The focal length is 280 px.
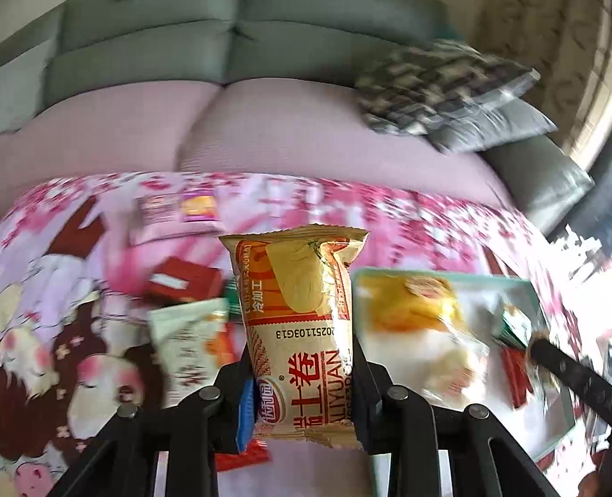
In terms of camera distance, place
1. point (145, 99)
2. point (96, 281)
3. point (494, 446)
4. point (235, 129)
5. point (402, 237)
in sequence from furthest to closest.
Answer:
point (145, 99), point (235, 129), point (402, 237), point (96, 281), point (494, 446)

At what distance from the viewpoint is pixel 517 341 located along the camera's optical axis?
0.770 ft

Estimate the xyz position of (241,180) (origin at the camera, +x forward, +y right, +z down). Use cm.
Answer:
(36.4, -8.8, -9.4)

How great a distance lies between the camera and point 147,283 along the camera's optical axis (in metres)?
0.238

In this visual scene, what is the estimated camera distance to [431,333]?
25.4 centimetres

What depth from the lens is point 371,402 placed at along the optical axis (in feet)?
0.236

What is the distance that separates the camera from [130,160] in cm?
39.0

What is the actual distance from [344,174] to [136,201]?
30.0cm

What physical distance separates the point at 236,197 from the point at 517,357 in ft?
1.298

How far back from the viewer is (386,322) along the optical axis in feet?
0.741

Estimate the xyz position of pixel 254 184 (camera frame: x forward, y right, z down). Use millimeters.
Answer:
(363, -69, -87)

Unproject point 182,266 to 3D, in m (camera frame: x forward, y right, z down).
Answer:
(0.232, -0.111, 0.015)

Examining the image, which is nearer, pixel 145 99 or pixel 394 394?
pixel 394 394

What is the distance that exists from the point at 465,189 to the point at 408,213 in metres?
0.206

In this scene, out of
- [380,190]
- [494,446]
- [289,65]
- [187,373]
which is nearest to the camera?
[494,446]

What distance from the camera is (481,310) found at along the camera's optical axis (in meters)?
0.286

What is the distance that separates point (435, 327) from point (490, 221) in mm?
314

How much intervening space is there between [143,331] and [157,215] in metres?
0.120

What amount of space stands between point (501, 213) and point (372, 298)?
0.410 m

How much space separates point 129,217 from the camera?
0.280 meters

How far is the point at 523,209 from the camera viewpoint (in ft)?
1.676

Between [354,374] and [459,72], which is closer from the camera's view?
[354,374]

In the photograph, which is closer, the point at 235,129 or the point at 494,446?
the point at 494,446
